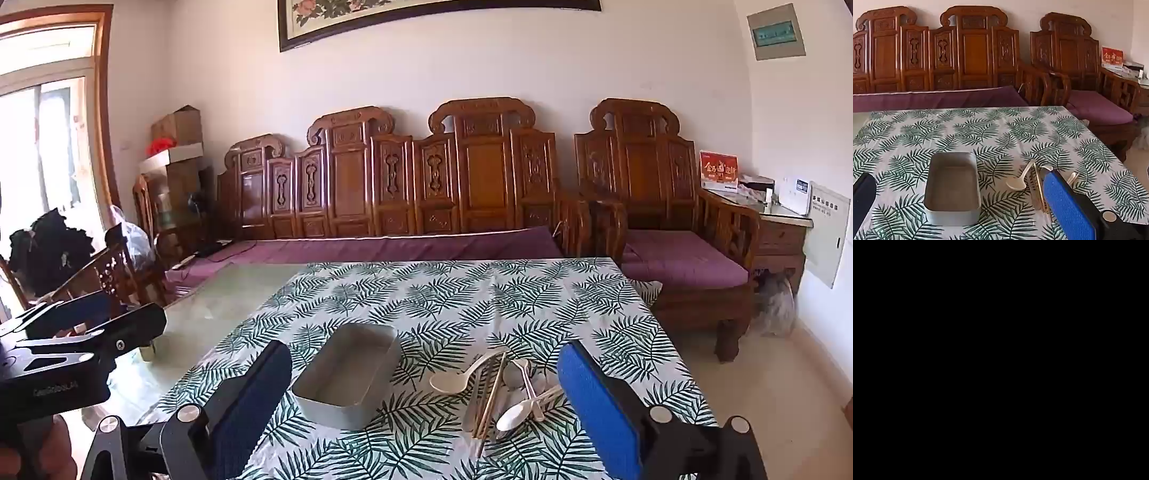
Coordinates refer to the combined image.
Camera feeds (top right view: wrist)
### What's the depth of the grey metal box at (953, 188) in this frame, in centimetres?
Roughly 50.2 cm.

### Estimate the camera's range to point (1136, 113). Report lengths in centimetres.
It's about 139.2 cm away.

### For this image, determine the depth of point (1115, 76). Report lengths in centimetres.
Looks like 153.1 cm.

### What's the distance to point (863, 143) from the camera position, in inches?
About 24.4 in.

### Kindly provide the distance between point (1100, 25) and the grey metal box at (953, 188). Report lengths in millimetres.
Around 1954 mm, point to point.

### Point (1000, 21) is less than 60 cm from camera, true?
No.

